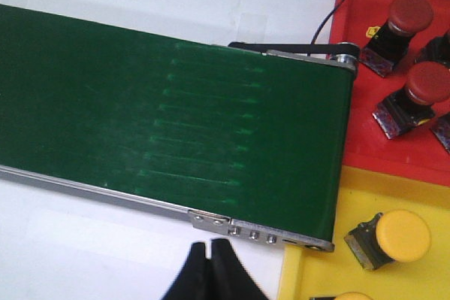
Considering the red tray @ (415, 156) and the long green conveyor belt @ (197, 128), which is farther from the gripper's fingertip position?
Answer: the red tray
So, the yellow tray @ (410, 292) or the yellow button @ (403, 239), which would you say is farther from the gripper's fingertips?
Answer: the yellow tray
